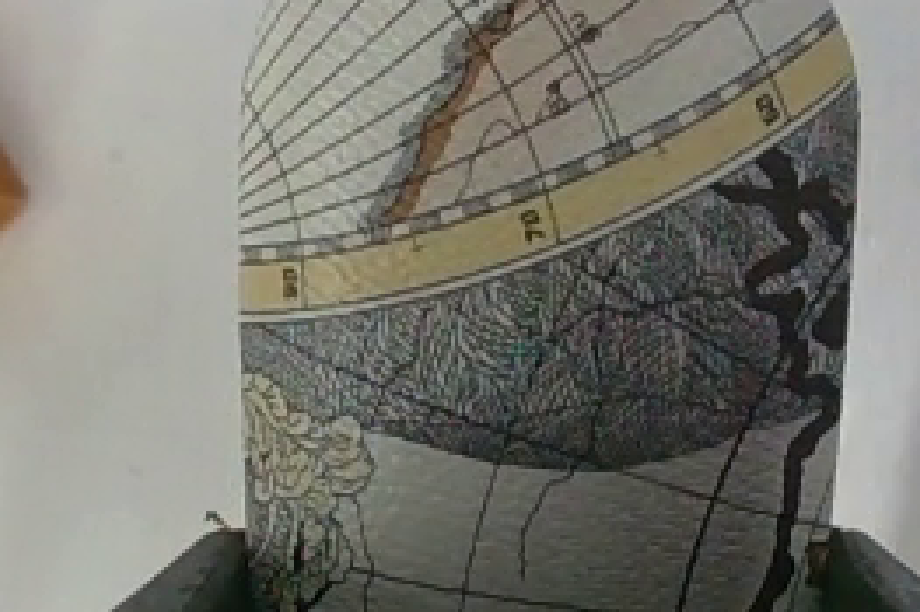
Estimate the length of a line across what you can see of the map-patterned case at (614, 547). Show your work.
Physical size ~ 5.6 cm
Edge pixels: (253, 547), (816, 547)
Size in pixels = 816 - 253 = 563 px
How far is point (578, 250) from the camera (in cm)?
12.2
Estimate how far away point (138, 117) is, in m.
0.343
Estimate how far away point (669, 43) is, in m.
0.121
